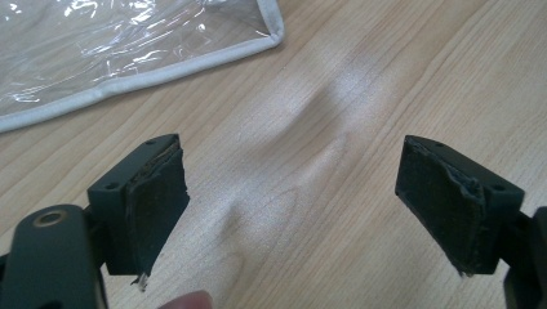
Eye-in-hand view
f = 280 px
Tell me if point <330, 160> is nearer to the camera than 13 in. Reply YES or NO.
YES.
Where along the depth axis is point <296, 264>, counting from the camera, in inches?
From the lens, point <296, 264> is about 5.0 in away.
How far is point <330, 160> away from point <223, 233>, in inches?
The direct distance between point <330, 160> and point <223, 233> works out to 2.5 in.
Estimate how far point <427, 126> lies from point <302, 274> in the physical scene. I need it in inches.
The distance of point <302, 274> from point <427, 126> is about 3.9 in.
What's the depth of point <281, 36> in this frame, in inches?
In this image, the depth of point <281, 36> is roughly 6.6 in.
